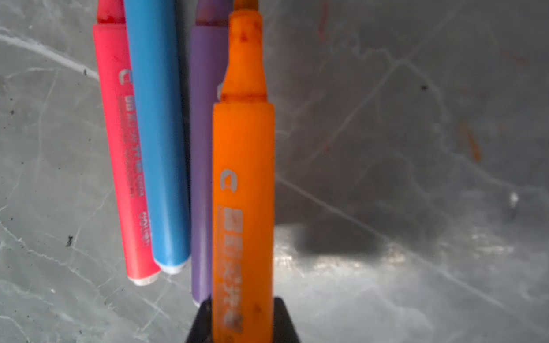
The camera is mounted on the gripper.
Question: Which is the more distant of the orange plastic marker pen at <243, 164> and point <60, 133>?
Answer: point <60, 133>

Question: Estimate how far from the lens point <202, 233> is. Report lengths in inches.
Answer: 4.1 in

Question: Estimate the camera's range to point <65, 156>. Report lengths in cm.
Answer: 13.0 cm

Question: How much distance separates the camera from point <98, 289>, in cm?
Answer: 15.7 cm

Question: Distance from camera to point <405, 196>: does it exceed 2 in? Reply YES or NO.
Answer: YES

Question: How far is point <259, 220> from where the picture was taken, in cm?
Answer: 6.8 cm

